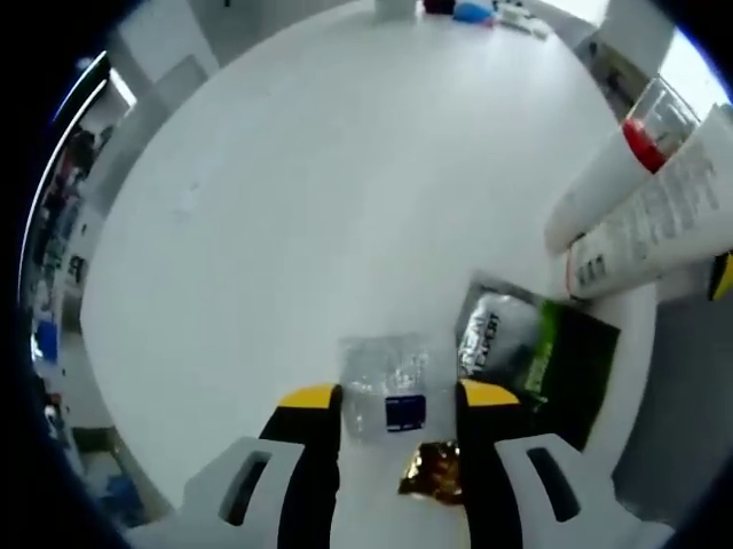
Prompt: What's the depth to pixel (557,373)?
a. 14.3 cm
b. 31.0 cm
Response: a.

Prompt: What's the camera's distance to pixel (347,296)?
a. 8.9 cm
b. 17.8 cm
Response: b.

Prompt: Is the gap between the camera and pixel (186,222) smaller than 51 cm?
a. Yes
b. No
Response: a.

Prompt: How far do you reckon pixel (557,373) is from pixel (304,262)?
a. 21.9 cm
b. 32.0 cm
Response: a.

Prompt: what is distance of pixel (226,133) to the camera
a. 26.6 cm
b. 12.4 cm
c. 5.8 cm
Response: a.

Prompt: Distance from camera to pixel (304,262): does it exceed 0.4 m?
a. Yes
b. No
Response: b.

